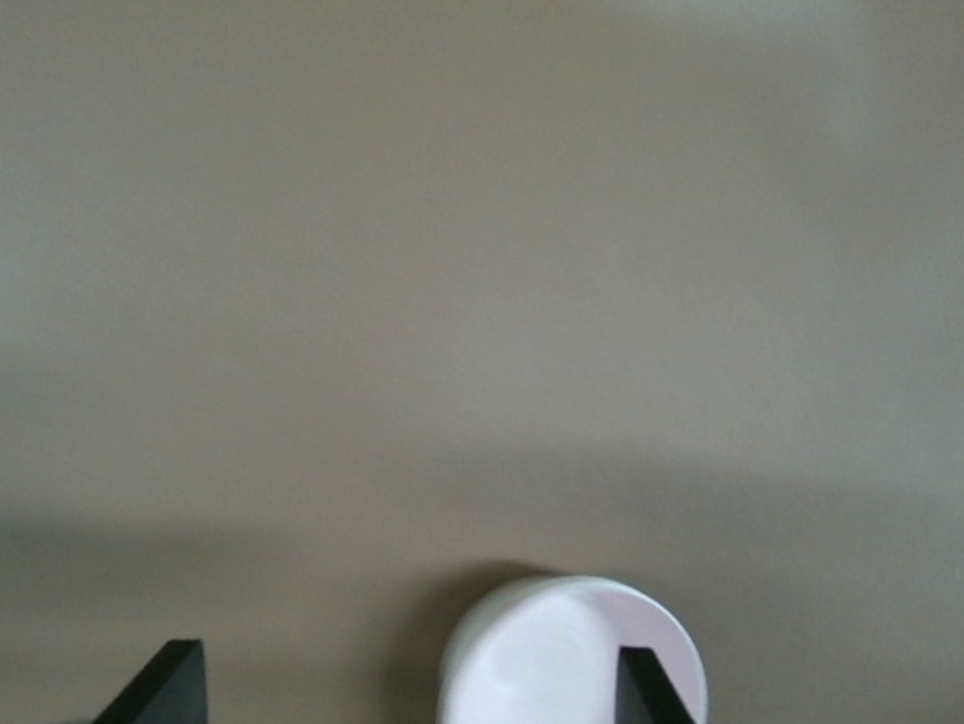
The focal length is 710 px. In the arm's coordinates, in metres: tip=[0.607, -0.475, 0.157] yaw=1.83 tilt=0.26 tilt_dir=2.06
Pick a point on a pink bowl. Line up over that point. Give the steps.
Pink bowl: pixel (562, 721)
Going straight down, the gripper lands at: (346, 550)
Gap right in the image ≈ 0.094 m
Gap up in the image ≈ -0.082 m
Image right, in the arm's axes = (cos(yaw), sin(yaw)) = (cos(1.83), sin(1.83)) = (-0.256, 0.967)
Image up, in the arm's axes = (-sin(yaw), cos(yaw)) = (-0.967, -0.256)
Move = gap right × image right + gap up × image up = 0.094 × (-0.256, 0.967) + (-0.082) × (-0.967, -0.256) = (0.055, 0.112) m
Goal = tip + move = (0.607, -0.475) + (0.055, 0.112) = (0.662, -0.363) m
Length of the move = √(0.055² + 0.112²) = 0.125 m
Lined up to begin with (within 0.02 m)? 0.125 ≥ 0.02, so no
